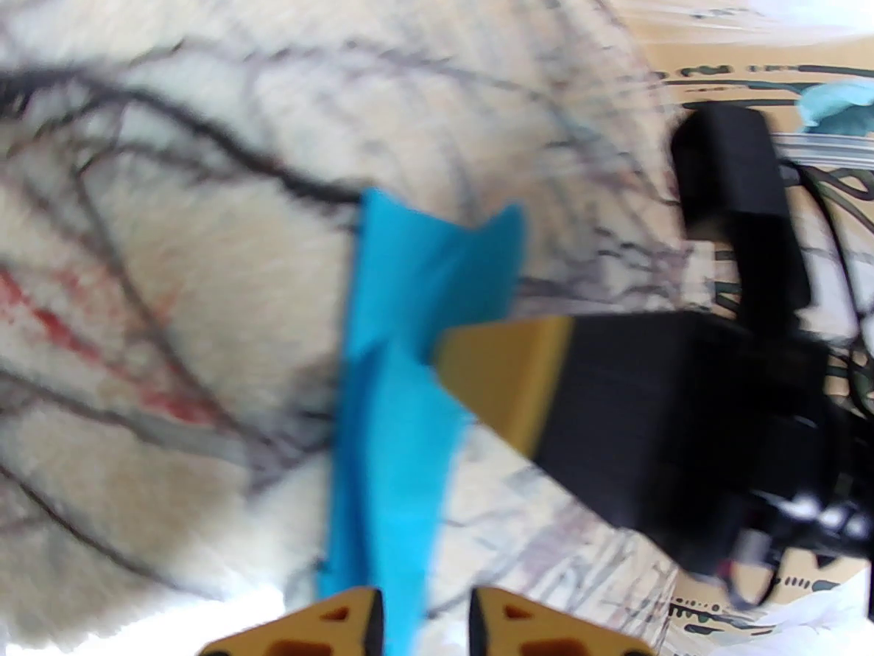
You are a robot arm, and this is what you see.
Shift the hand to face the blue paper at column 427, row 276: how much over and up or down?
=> Right 0.9 centimetres; up 4.0 centimetres.
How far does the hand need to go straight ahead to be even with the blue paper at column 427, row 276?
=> 7.7 centimetres.
